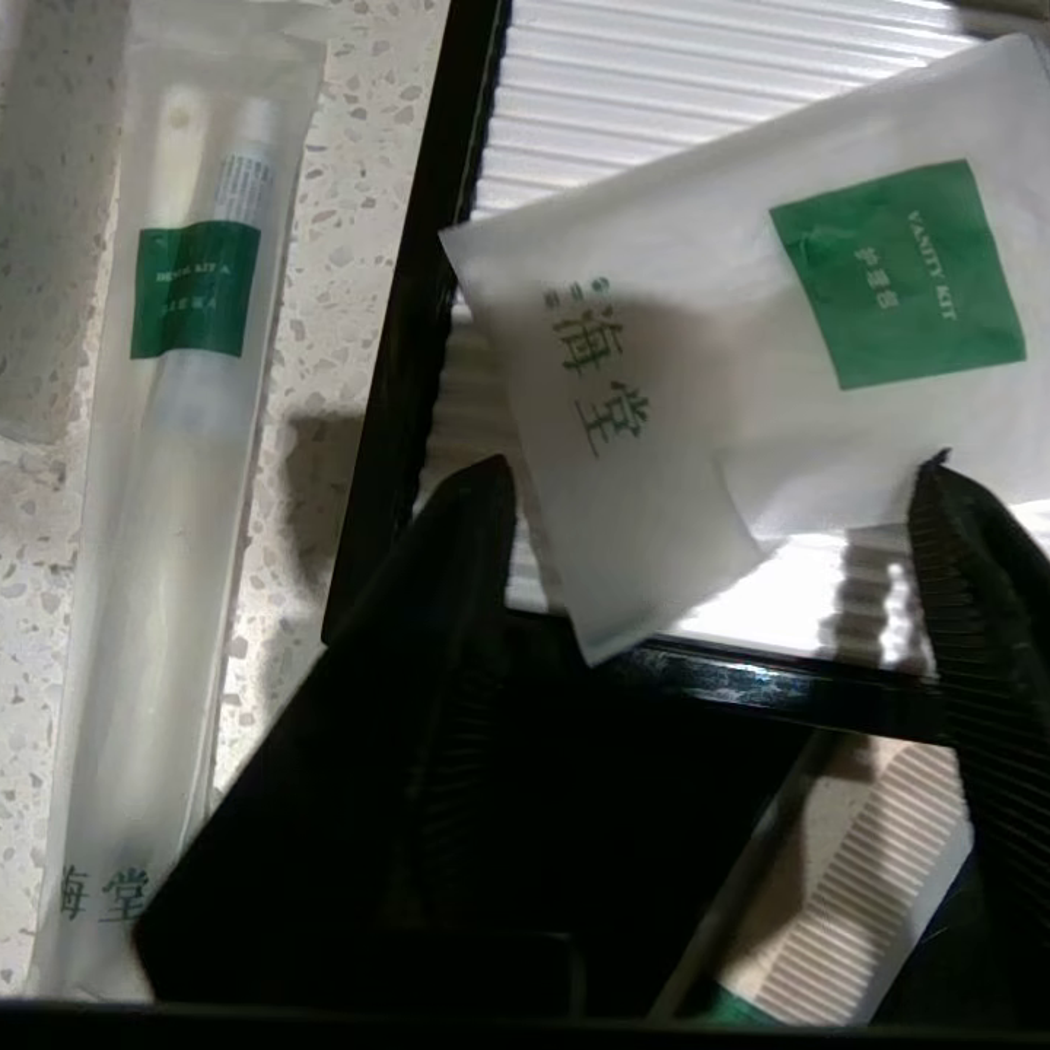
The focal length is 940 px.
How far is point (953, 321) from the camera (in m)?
0.13
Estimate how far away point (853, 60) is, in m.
0.15
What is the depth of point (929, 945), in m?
0.18
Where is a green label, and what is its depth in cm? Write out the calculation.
Position in the image: (890, 245)
Edges: (813, 310), (996, 254)
Size in pixels = sqrt((996 - 813)**2 + (310 - 254)**2) = 191 px
Real size ~ 2.7 cm
Distance = focal length * real size / size in pixels = 940 * 2.7 / 191 = 13.3 cm
